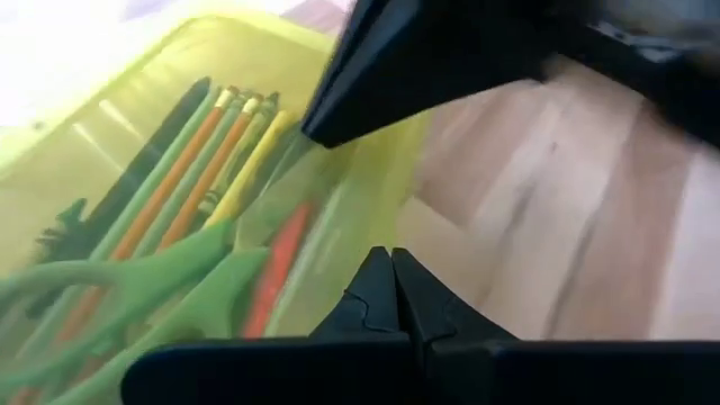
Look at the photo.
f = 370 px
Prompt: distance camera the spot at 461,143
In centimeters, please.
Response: Measured from the camera, the spot at 461,143 is 22.2 cm away.

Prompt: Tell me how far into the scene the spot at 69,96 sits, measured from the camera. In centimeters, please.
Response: From the viewpoint of this photo, the spot at 69,96 is 19.5 cm away.

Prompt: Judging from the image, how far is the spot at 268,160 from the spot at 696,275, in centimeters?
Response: From the spot at 268,160 to the spot at 696,275 it is 23.7 cm.

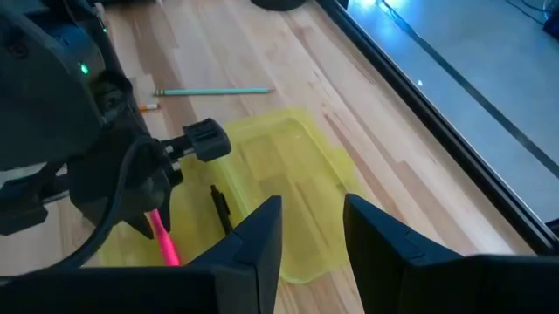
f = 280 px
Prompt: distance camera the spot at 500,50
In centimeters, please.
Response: Measured from the camera, the spot at 500,50 is 196.1 cm away.

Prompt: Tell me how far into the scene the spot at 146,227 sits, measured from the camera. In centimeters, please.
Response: From the viewpoint of this photo, the spot at 146,227 is 27.4 cm away.

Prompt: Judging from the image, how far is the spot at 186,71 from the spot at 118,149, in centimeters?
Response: From the spot at 186,71 to the spot at 118,149 it is 30.1 cm.

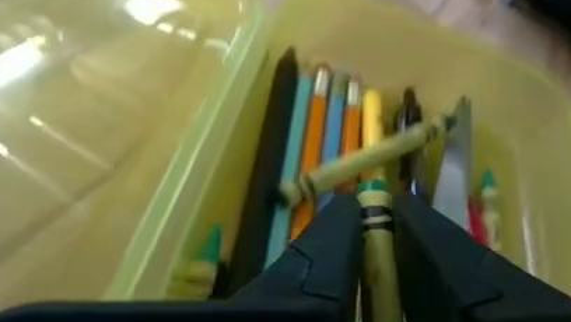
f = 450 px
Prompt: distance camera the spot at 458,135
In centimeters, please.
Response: Measured from the camera, the spot at 458,135 is 19.7 cm away.

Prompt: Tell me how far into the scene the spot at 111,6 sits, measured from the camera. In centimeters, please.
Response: From the viewpoint of this photo, the spot at 111,6 is 20.2 cm away.

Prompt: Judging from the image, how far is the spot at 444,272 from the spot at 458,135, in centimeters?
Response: From the spot at 444,272 to the spot at 458,135 it is 14.4 cm.

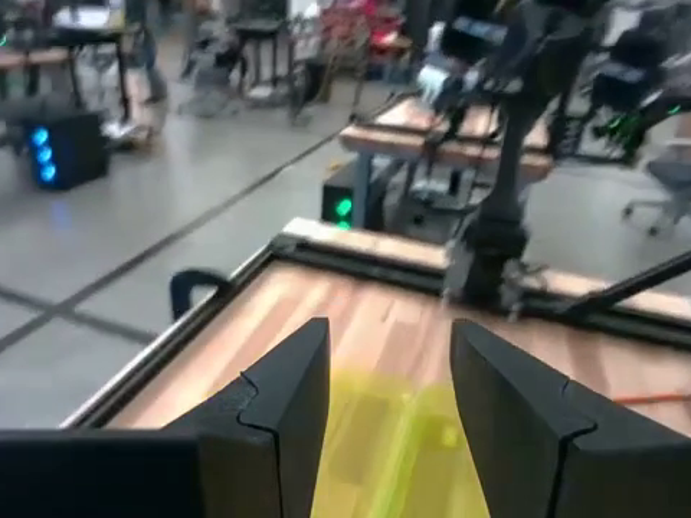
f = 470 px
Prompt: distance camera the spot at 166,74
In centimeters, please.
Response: Measured from the camera, the spot at 166,74 is 470.0 cm away.

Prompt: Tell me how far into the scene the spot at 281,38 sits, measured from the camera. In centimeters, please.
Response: From the viewpoint of this photo, the spot at 281,38 is 480.2 cm away.

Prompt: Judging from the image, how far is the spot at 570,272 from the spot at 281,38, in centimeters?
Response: From the spot at 570,272 to the spot at 281,38 it is 383.3 cm.

